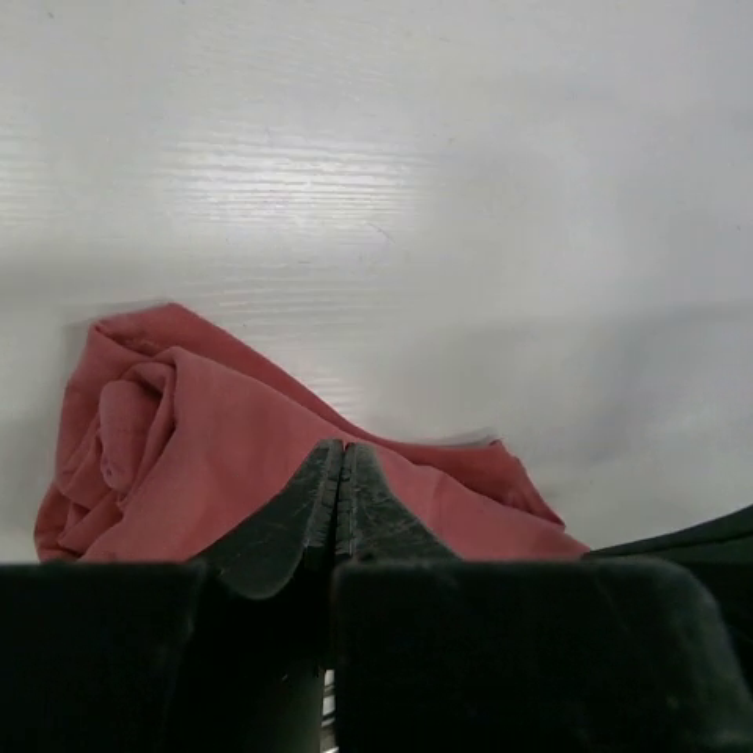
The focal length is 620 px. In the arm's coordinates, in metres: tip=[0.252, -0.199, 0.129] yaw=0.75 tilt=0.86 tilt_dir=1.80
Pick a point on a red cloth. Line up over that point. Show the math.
Red cloth: pixel (184, 430)
Spot straight below the gripper: (233, 393)
Gap right in the image ≈ -0.019 m
Gap up in the image ≈ -0.011 m
Image right, in the arm's axes = (cos(yaw), sin(yaw)) = (cos(0.75), sin(0.75)) = (0.732, 0.682)
Image up, in the arm's axes = (-sin(yaw), cos(yaw)) = (-0.682, 0.732)
Move = gap right × image right + gap up × image up = -0.019 × (0.732, 0.682) + (-0.011) × (-0.682, 0.732) = (-0.006, -0.021) m
Goal = tip + move = (0.252, -0.199) + (-0.006, -0.021) = (0.246, -0.220) m
Length of the move = √((-0.006)² + (-0.021)²) = 0.022 m
Lined up before moving (within 0.02 m)? 0.022 ≥ 0.02, so no
